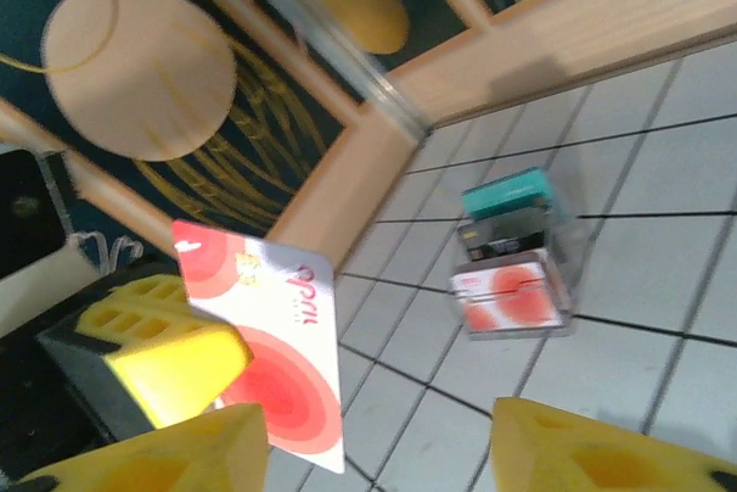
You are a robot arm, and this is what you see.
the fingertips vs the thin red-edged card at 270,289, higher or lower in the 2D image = Lower.
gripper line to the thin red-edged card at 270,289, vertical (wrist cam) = Up by 0.1 inches.
